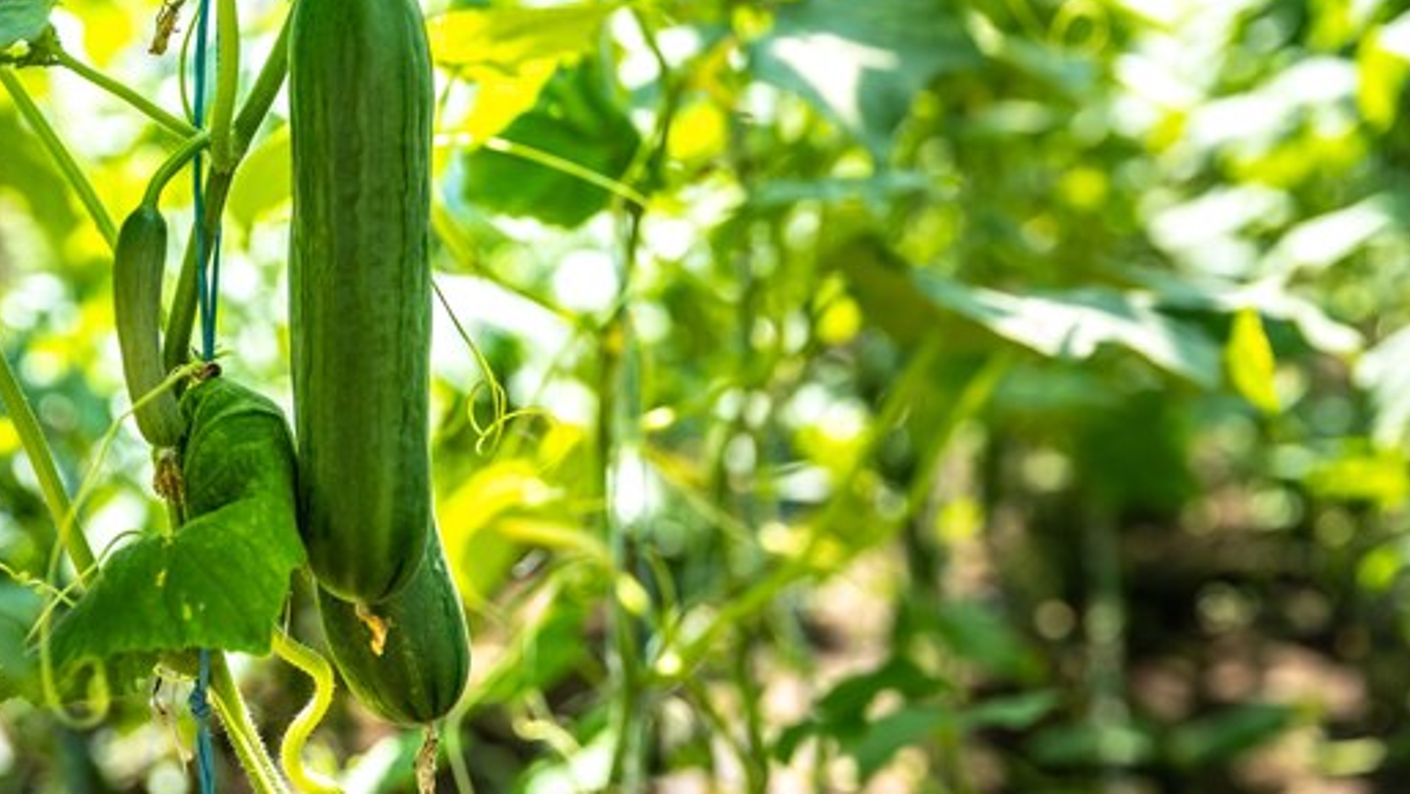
Depth-wise, of the cucumber at x=362, y=272 and the green leaf at x=1028, y=316, the nearer is the cucumber.
